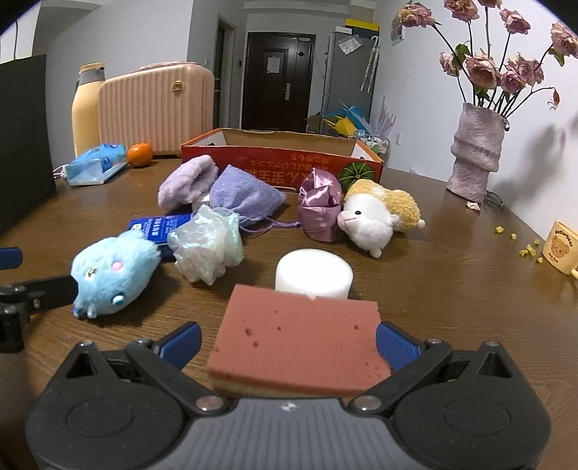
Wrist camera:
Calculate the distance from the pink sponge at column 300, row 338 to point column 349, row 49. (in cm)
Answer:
324.9
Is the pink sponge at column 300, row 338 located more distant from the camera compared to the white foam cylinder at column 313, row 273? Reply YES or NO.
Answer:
NO
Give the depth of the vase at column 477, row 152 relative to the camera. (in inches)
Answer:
19.0
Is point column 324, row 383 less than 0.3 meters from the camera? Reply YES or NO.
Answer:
YES
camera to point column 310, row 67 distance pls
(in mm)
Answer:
3784
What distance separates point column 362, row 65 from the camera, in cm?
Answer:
234.2
